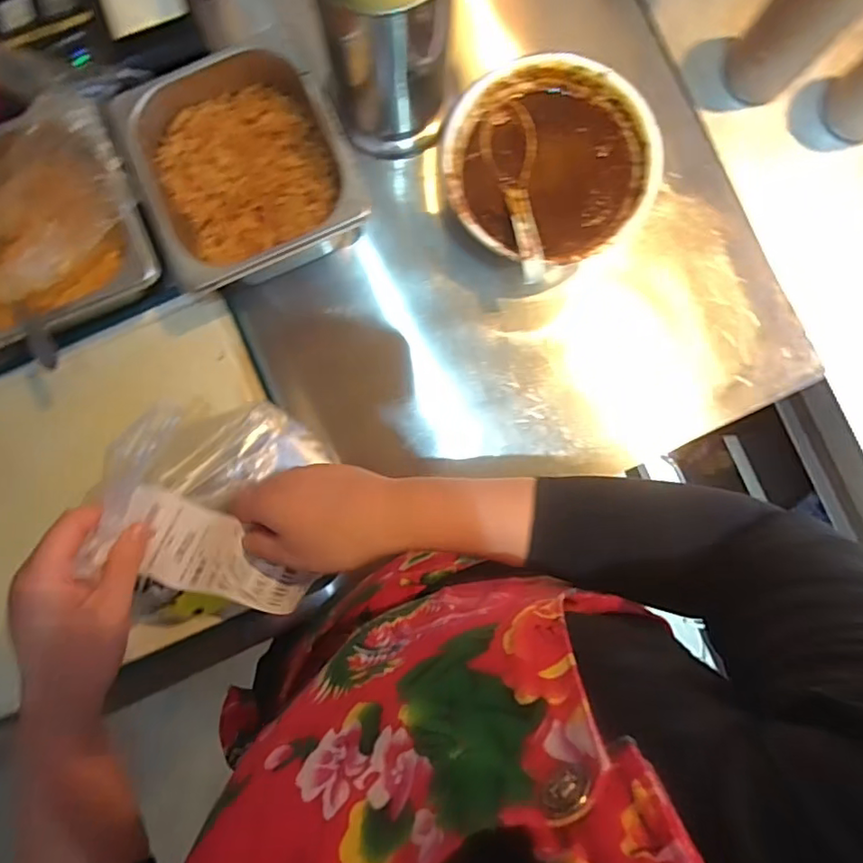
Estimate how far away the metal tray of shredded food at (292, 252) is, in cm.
49.5
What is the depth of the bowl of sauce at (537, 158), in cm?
50.7
